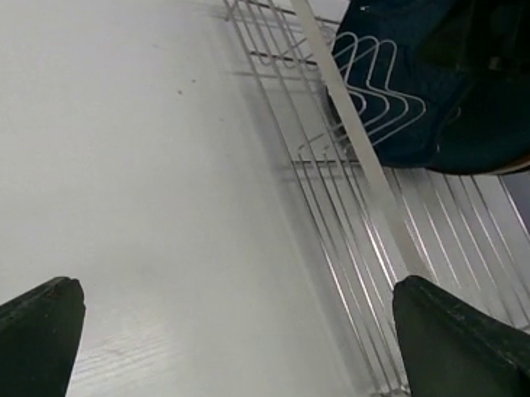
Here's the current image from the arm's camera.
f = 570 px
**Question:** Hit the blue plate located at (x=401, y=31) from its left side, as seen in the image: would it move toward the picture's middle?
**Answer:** No

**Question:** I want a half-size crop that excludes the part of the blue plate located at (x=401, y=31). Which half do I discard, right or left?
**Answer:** Right

